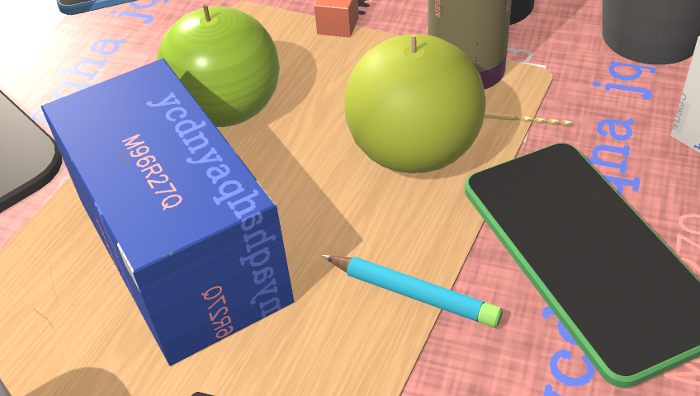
Query: how far is it the point at 127,359 to the box at 172,208
Answer in inches.
Result: ~3.4 inches.
Query: how far is it the cube at 336,16 to the pen at 418,289
Answer in inches.
Result: ~9.0 inches.
Query: how far is it the point at 661,106 to the point at 595,84
Answer in inches.
Result: ~1.6 inches.
